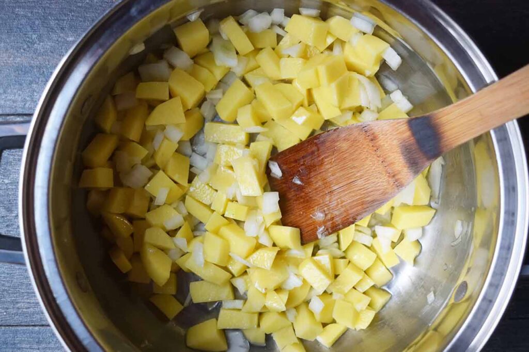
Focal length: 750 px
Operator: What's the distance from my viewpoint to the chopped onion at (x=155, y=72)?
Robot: Roughly 425 millimeters.
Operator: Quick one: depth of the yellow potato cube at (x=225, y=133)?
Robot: Roughly 441 millimeters.
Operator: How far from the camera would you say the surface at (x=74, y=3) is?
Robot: Roughly 437 millimeters.
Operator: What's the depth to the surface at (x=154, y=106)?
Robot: Roughly 434 millimeters.
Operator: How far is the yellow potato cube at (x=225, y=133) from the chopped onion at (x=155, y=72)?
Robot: Roughly 54 millimeters.
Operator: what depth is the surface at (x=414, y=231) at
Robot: Roughly 449 millimeters.
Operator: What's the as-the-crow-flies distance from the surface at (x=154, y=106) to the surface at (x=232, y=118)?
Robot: Roughly 46 millimeters.
